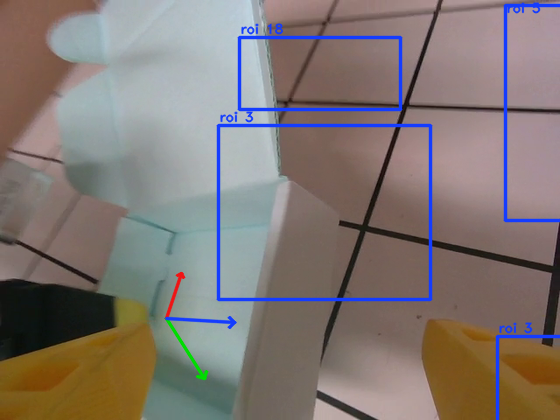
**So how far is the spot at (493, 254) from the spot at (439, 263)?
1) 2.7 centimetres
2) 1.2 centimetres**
1

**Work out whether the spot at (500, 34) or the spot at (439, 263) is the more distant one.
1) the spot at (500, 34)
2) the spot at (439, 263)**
1

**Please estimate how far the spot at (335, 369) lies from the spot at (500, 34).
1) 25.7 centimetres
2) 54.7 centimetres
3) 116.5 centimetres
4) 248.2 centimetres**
1

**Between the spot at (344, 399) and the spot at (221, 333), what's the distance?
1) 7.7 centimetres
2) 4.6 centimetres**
1

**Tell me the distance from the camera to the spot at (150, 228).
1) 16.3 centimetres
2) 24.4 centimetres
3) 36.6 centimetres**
2

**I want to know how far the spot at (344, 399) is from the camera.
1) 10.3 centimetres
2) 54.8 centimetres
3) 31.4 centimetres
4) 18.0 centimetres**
4

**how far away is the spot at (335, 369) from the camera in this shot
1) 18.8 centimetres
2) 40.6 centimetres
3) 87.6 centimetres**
1

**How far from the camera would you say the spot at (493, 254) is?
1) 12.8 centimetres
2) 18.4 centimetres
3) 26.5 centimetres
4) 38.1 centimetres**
2

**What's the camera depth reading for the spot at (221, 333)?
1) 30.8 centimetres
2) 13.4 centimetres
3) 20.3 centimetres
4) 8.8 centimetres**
3

